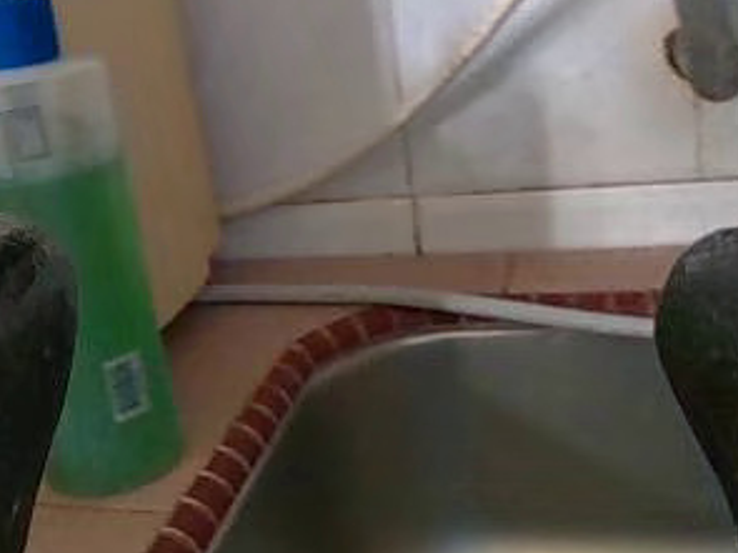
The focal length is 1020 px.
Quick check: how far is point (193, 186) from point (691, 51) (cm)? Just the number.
27.5
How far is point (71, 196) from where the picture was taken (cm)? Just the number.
36.9
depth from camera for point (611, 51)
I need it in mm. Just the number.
559
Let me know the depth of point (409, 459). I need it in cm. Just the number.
54.9
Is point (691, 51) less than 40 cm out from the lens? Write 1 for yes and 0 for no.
0
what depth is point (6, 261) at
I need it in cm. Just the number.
8.8
